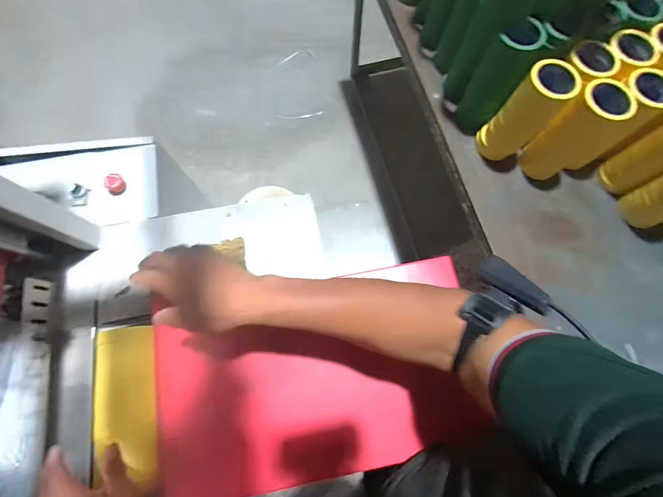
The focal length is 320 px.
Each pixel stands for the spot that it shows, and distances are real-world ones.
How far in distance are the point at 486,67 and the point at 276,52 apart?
5.101ft

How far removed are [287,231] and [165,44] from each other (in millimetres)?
1961

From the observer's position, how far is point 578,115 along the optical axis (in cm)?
68.5

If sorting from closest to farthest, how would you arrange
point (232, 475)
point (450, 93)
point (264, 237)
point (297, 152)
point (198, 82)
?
1. point (232, 475)
2. point (264, 237)
3. point (450, 93)
4. point (297, 152)
5. point (198, 82)

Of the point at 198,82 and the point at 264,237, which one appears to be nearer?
the point at 264,237

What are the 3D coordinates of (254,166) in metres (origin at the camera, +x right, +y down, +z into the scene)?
(-0.378, -0.401, 1.560)

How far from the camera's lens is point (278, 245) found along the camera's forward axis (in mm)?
649

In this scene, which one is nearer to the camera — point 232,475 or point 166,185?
point 232,475

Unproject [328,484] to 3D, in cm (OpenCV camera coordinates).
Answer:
(-0.6, 38.8, 52.8)

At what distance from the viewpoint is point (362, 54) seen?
5.284 feet

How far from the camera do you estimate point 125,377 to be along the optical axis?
48.4 centimetres

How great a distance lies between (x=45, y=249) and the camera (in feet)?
2.066

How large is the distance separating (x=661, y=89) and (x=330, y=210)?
45.28 inches

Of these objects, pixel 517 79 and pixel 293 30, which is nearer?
pixel 517 79

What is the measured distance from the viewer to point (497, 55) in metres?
0.679

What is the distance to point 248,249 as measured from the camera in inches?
25.53

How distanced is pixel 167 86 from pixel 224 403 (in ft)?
6.306

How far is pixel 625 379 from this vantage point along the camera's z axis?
19.9cm

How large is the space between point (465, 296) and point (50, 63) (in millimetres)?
2368

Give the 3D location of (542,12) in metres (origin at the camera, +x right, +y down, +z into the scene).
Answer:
(0.427, -0.479, 0.646)

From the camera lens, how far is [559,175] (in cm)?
82.8

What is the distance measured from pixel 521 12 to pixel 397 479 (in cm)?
85.3

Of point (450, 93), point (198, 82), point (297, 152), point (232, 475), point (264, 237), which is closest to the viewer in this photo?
point (232, 475)
